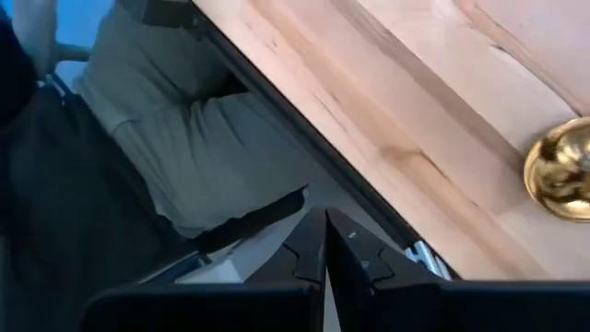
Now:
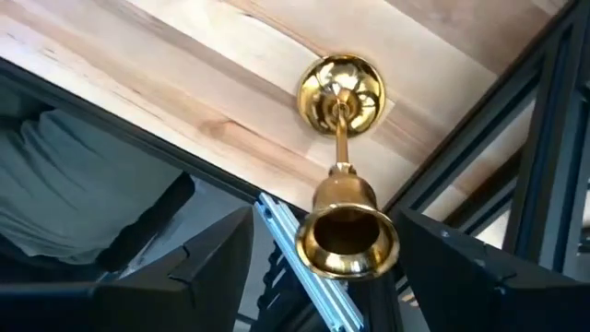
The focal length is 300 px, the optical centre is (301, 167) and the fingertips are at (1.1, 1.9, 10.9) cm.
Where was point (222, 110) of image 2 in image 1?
[419, 141]
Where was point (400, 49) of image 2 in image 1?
out of view
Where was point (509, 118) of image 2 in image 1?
out of view
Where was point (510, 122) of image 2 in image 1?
out of view
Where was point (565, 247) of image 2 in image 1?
out of view
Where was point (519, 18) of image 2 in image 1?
out of view
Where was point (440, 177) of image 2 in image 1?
out of view
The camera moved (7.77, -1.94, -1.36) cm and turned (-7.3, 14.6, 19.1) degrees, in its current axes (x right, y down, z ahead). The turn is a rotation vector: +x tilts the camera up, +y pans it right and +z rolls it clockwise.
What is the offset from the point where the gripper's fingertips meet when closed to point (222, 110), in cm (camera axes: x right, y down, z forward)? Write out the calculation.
In image 1: (419, 141)
Lens distortion: small
With the camera's turn undone = (419, 141) rotated by (7.3, -14.6, -19.1) degrees = (320, 81)
Parallax in x = 320 - 222 = 98 px
Pixels from centre = 320 - 301 = 19 px
Depth = (focal length · move right - pixels from centre · move ahead) / parallax = (300 · 7.77 - 19 · (-1.36)) / 98 = (2331 - (-25.84)) / 98 = 2356.84 / 98 = 24.0 cm
Right of the camera = (x - centre x) · depth / focal length = (222 - 301) · 24.0 / 300 = -6.3 cm
Down from the camera = (y - centre y) · depth / focal length = (110 - 167) · 24.0 / 300 = -4.6 cm
Offset = (right, down, depth) - fingertips = (-6.3, -4.6, 24.0) - (1.1, 1.9, 10.9) = (-7.4, -6.5, 13.1) cm
Would closing now pinch that exact spot? no
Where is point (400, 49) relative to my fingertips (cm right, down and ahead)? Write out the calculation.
In image 1: out of view, so can't triangulate
Estimated depth ≈ 20.2 cm
Right of the camera = (x - centre x) · depth / focal length = (400 - 301) · 20.2 / 300 = 6.7 cm
Down from the camera = (y - centre y) · depth / focal length = (49 - 167) · 20.2 / 300 = -7.9 cm
Offset = (right, down, depth) - fingertips = (6.7, -7.9, 20.2) - (1.1, 1.9, 10.9) = (5.6, -9.8, 9.3) cm
Would closing now pinch that exact spot? no
